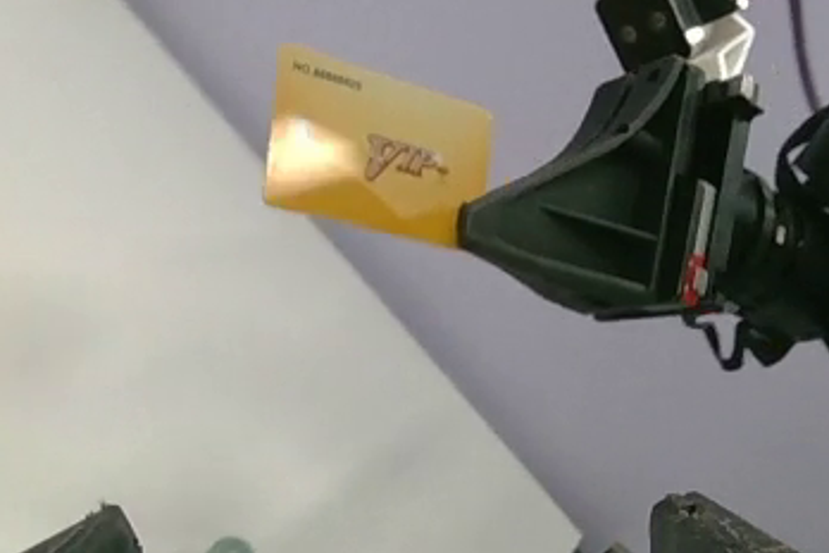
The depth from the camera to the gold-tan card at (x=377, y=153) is 31.5cm.
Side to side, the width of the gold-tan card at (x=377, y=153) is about 5.2cm.
